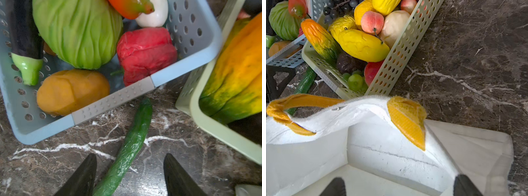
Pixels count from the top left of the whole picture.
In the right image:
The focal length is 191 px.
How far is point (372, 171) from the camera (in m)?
0.367
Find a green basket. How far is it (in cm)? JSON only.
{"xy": [411, 33], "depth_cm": 33.4}
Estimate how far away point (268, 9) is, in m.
0.519
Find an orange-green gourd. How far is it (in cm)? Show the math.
Location: (319, 42)
Edge pixels: (312, 46), (329, 33)
Size in the image = √((329 − 312)² + (46 − 33)²) = 21 px
True size ≈ 4.3 cm
Distance = focal length × true size ÷ size in the image = 191 × 4.3 ÷ 21 = 39.1 cm
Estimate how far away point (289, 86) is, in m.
0.549
